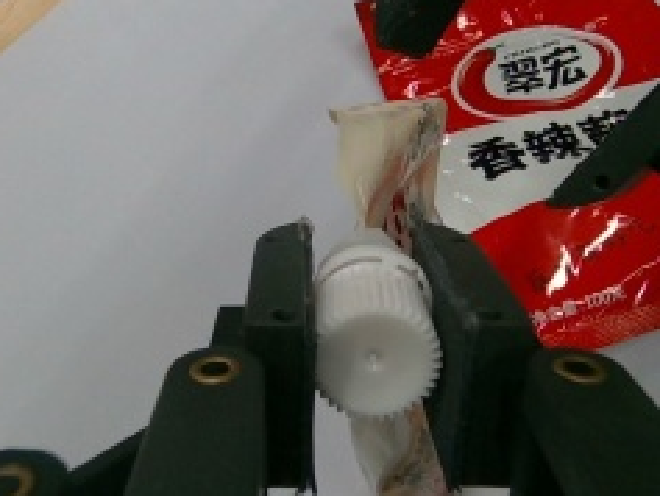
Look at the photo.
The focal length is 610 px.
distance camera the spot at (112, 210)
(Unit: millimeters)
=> 310 mm
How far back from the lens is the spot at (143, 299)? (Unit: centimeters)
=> 27.9 cm
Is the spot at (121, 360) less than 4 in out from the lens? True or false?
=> false
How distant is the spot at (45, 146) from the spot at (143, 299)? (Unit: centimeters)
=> 12.8 cm
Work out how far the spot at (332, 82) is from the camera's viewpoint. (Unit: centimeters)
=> 33.7 cm
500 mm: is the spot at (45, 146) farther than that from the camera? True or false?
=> false
